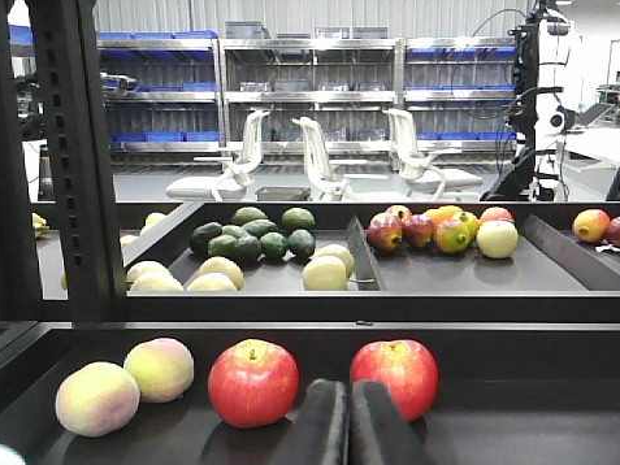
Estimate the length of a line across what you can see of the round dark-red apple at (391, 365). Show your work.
Physical span ≈ 9.5 cm
Edges: (364, 345), (434, 397)
Span in the image = sqrt((434 - 364)^2 + (397 - 345)^2) = 87 px
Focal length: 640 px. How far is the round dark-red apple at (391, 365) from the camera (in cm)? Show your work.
Depth = focal length * physical span / span in the image = 640 * 9.5 / 87 = 69.9 cm
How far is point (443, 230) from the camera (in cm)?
136.0
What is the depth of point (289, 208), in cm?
160.1
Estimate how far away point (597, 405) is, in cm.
75.3
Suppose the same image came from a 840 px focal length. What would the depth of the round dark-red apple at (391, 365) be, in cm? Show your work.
Depth = focal length * physical span / span in the image = 840 * 9.5 / 87 = 91.7 cm
